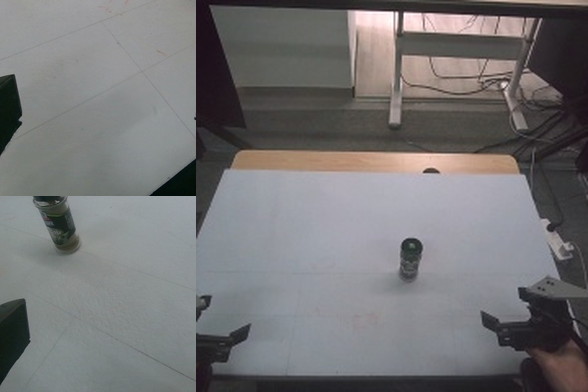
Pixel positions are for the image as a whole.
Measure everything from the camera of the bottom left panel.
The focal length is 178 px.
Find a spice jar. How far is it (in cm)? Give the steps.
Pixel: (60, 224)
Edge pixels: (45, 226), (72, 218)
Size in the image = √((72 - 45)² + (226 - 218)²) = 28 px
Real size ≈ 3.6 cm
Depth = focal length · real size / size in the image = 178 · 3.6 / 28 = 22.9 cm
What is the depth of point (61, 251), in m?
0.262
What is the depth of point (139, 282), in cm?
21.9
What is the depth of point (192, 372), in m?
0.158
